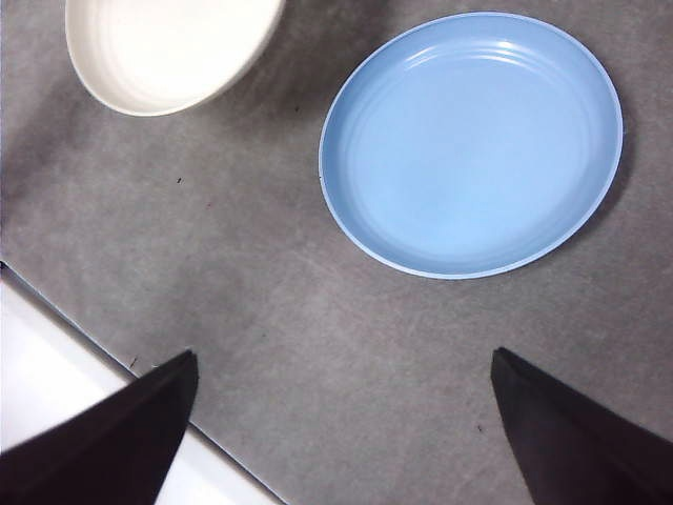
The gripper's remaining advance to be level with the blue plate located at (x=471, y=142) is 241mm.
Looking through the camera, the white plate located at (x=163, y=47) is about 384mm away.
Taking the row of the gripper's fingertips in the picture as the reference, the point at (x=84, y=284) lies above it.
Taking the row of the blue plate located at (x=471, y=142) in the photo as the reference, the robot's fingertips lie below it.
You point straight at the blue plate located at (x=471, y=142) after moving 90mm right and 22mm up.
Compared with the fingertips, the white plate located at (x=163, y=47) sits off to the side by 146mm left.
